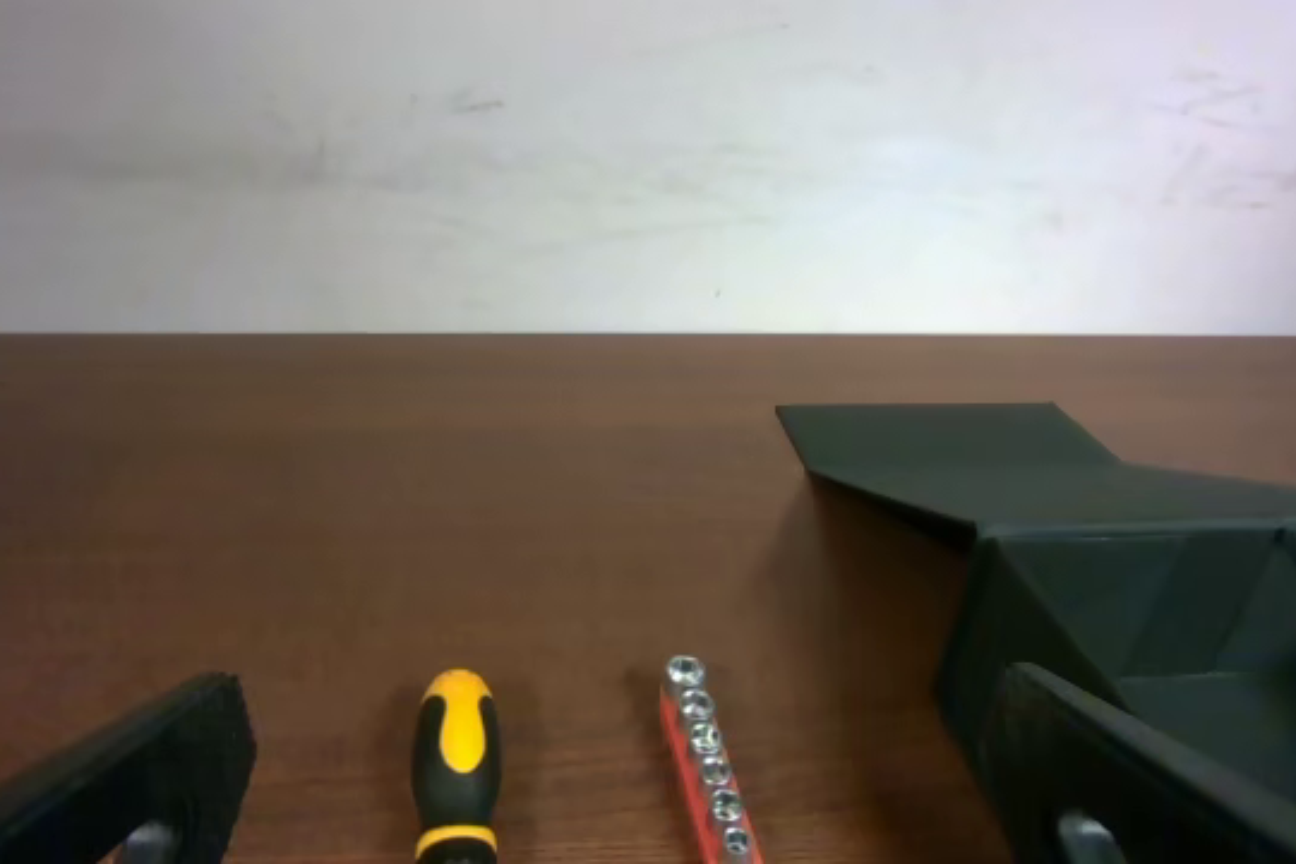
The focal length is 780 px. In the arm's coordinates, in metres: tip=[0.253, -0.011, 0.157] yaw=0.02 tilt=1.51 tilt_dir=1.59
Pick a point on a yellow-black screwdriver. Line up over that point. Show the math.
Yellow-black screwdriver: at (454, 757)
Spot straight below the gripper: below the image
Gap right in the image ≈ -0.050 m
Gap up in the image ≈ 0.102 m
Image right, in the arm's axes = (cos(yaw), sin(yaw)) = (cos(0.02), sin(0.02)) = (1.000, 0.020)
Image up, in the arm's axes = (-sin(yaw), cos(yaw)) = (-0.020, 1.000)
Move = gap right × image right + gap up × image up = -0.050 × (1.000, 0.020) + 0.102 × (-0.020, 1.000) = (-0.052, 0.101) m
Target = tip + move = (0.253, -0.011) + (-0.052, 0.101) = (0.201, 0.090) m
Length of the move = √((-0.052)² + 0.101²) = 0.114 m
Lined up before the move (within 0.02 m)? 0.114 ≥ 0.02, so no
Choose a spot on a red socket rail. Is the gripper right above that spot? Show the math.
Red socket rail: at (704, 764)
Spot straight below the gripper: below the image
Gap right in the image ≈ 0.033 m
Gap up in the image ≈ 0.107 m
Image right, in the arm's axes = (cos(yaw), sin(yaw)) = (cos(0.02), sin(0.02)) = (1.000, 0.020)
Image up, in the arm's axes = (-sin(yaw), cos(yaw)) = (-0.020, 1.000)
Move = gap right × image right + gap up × image up = 0.033 × (1.000, 0.020) + 0.107 × (-0.020, 1.000) = (0.031, 0.108) m
Target = tip + move = (0.253, -0.011) + (0.031, 0.108) = (0.284, 0.097) m
Length of the move = √(0.031² + 0.108²) = 0.112 m
Lined up (within 0.02 m)? 0.112 ≥ 0.02, so no
